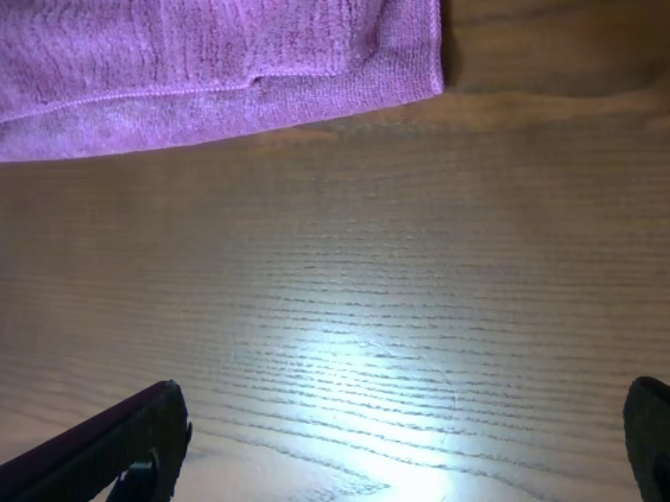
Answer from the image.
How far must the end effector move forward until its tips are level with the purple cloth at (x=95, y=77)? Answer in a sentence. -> Looking down the gripper's axis, the fingertips are behind the purple cloth at (x=95, y=77) by 6.9 inches.
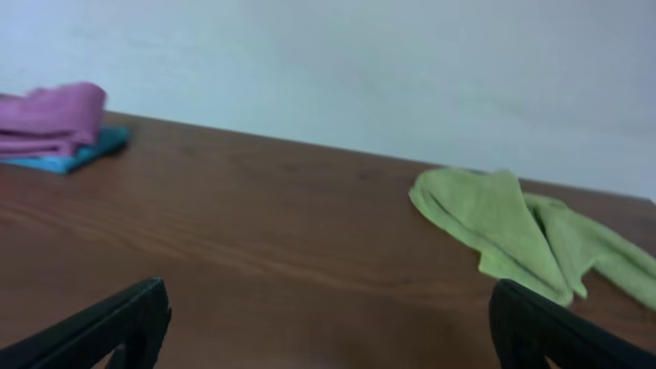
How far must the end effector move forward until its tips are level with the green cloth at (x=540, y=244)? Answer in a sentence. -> Looking down the gripper's axis, the fingertips are behind the green cloth at (x=540, y=244) by 11.0 inches.
